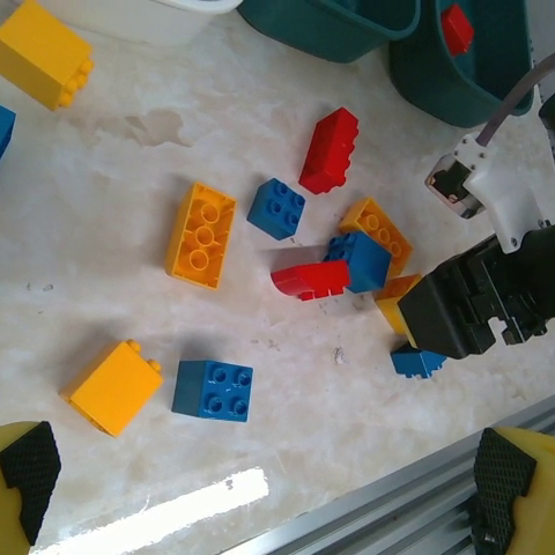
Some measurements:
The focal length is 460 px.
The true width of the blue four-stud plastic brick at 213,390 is 3.0 centimeters.
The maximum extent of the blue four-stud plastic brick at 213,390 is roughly 4.5 centimeters.
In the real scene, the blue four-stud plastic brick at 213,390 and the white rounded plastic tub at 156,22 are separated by 21.8 centimeters, point to point.
